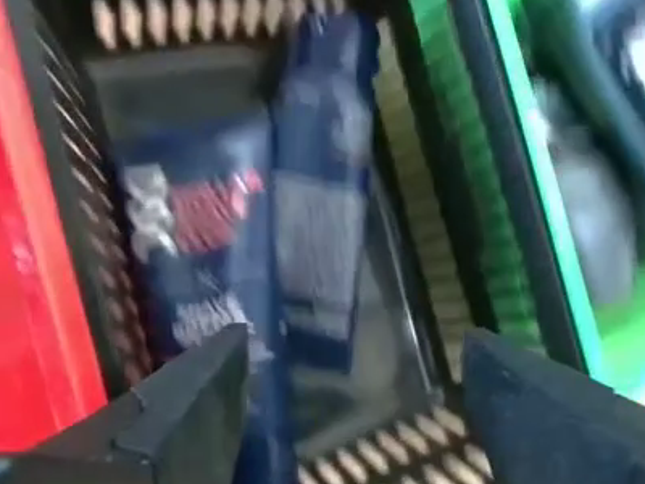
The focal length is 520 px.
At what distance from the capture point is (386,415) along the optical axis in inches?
7.04

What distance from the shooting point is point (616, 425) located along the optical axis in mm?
66

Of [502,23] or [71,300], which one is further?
[502,23]

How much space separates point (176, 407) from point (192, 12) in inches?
4.94

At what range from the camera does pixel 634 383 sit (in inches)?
6.00

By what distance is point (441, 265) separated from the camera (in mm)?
174

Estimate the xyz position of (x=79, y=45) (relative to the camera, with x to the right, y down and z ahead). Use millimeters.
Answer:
(-69, -56, 148)

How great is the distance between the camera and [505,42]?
143 mm

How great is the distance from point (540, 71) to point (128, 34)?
0.424ft

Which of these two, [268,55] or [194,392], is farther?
[268,55]

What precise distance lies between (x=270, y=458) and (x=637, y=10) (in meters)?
0.171

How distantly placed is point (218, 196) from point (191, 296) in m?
0.030

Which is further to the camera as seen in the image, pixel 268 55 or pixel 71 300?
pixel 268 55

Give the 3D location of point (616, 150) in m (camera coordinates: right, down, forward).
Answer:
(0.092, -0.028, 0.165)

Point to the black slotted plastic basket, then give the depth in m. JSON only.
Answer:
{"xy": [410, 307], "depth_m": 0.188}

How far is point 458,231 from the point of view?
0.164 meters

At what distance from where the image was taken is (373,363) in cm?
18.0

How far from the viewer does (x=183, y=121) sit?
6.55 inches
